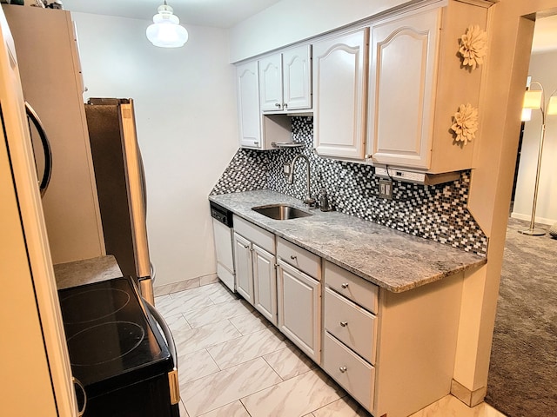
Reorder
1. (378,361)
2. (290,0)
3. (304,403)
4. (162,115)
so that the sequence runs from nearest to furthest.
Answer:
1. (378,361)
2. (304,403)
3. (290,0)
4. (162,115)

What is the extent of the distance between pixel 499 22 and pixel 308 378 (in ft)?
7.40

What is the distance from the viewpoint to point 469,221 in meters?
1.99

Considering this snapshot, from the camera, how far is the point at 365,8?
6.69 feet

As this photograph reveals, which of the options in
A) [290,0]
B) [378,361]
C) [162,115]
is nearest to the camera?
[378,361]

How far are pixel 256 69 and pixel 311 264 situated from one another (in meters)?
1.87

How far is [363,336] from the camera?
191 centimetres

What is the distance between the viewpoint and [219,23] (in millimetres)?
3289

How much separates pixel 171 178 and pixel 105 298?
2266 millimetres

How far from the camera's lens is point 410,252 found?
206 centimetres

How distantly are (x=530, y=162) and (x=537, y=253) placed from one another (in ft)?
6.16

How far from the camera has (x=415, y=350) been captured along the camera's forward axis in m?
1.97

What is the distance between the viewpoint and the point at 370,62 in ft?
6.78

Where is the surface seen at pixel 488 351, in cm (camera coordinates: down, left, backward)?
(82, -120, -212)

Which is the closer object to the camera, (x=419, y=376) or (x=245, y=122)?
(x=419, y=376)

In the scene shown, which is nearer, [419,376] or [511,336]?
[419,376]

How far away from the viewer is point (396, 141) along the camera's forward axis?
1.99m

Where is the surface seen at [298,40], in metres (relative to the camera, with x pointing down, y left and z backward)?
(-1.18, -0.14, -2.60)

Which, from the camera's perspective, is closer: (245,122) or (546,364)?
(546,364)

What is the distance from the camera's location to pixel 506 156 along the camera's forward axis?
1.83 meters

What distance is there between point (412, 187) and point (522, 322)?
167 centimetres

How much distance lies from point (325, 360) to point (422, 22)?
76.1 inches

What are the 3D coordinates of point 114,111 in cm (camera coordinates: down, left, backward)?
(-52, 88, -199)
